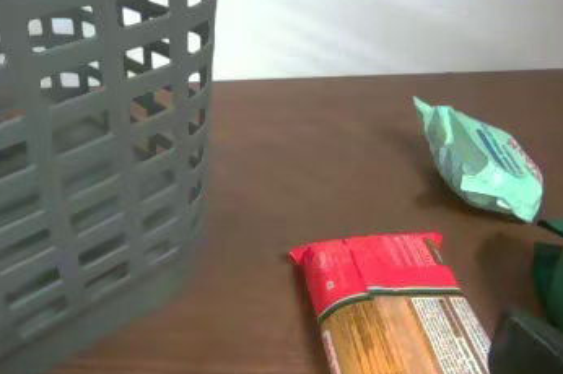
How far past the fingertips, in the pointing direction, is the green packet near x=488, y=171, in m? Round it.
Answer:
0.25m
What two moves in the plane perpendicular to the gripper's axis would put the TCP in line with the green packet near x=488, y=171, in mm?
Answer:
177mm right, then 99mm down
